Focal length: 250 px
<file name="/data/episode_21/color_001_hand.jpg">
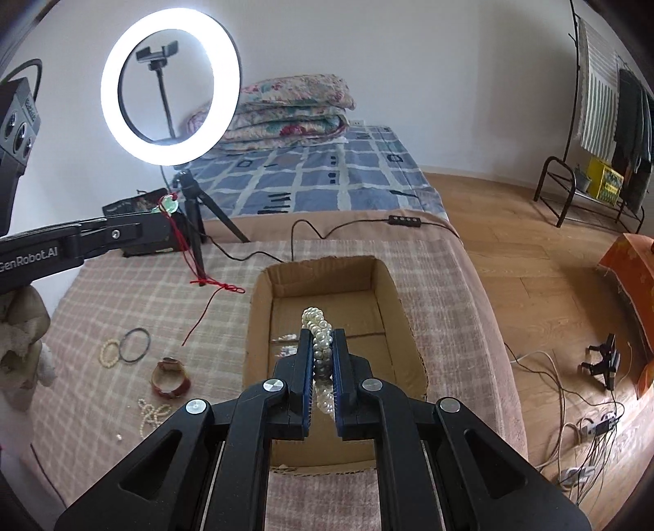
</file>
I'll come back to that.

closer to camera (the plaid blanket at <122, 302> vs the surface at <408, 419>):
surface at <408, 419>
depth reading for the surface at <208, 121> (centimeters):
26.9
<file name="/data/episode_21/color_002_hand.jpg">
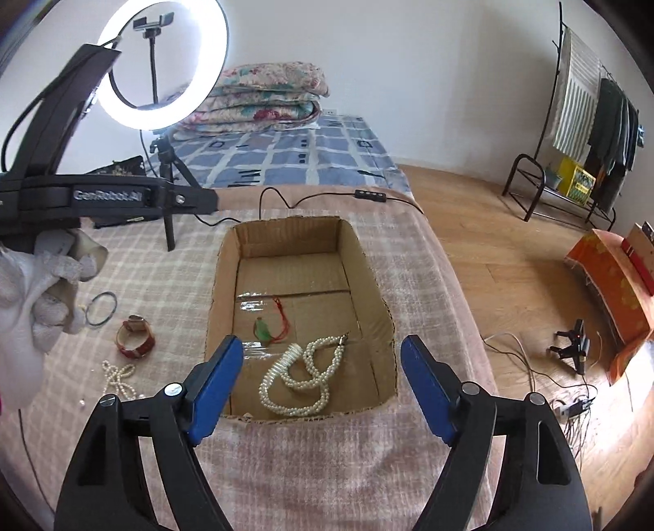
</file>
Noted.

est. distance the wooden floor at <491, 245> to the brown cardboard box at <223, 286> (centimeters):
115.4
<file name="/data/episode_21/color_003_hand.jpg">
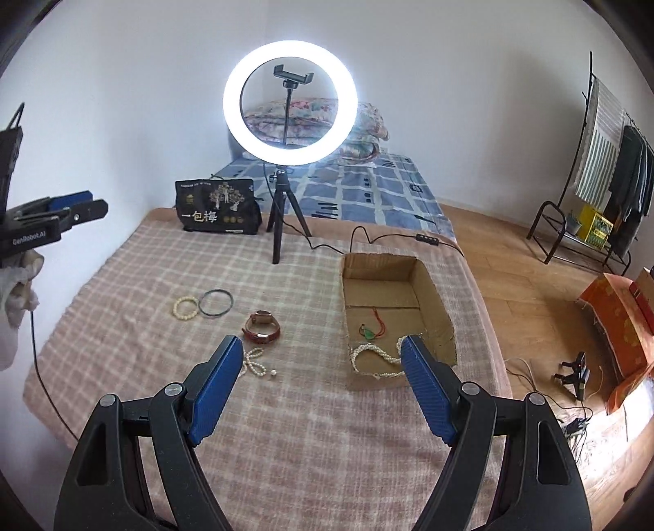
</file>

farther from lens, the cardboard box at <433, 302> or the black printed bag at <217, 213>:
black printed bag
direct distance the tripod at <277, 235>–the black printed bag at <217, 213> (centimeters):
19.3
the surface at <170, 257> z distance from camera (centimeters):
54.3
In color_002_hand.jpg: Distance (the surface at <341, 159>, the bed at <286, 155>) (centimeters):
17.7
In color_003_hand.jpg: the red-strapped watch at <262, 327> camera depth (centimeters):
42.3
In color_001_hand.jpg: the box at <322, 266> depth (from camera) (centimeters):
35.1
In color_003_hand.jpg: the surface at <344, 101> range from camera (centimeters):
36.2
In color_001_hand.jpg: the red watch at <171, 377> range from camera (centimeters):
28.6
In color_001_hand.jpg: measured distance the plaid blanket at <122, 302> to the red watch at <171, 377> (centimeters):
23.7
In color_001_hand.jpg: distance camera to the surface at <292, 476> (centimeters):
19.9
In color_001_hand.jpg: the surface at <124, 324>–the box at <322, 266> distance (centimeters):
38.2
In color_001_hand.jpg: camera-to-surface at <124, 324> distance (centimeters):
35.2
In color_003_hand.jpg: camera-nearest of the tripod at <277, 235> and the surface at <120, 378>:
surface at <120, 378>
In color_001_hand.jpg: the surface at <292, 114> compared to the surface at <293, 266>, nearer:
surface at <293, 266>
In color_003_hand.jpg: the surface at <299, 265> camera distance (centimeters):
55.4
